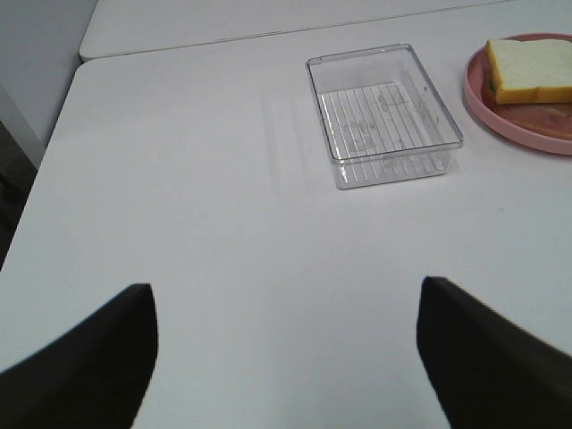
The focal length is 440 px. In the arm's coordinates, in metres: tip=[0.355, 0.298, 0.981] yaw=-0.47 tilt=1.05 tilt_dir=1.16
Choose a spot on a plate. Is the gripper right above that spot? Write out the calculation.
Plate: pixel (552, 145)
Spot straight below the gripper: below the image
Offset right in the image ≈ 0.263 m
Offset up in the image ≈ 0.281 m
Image right, in the arm's axes = (cos(yaw), sin(yaw)) = (cos(-0.47), sin(-0.47)) = (0.892, -0.453)
Image up, in the arm's axes = (-sin(yaw), cos(yaw)) = (0.453, 0.892)
Move = offset right × image right + offset up × image up = 0.263 × (0.892, -0.453) + 0.281 × (0.453, 0.892) = (0.362, 0.132) m
Target = tip + move = (0.355, 0.298) + (0.362, 0.132) = (0.717, 0.430) m
Distance to move = √(0.362² + 0.132²) = 0.385 m
Lined up (within 0.02 m)? 0.385 ≥ 0.02, so no
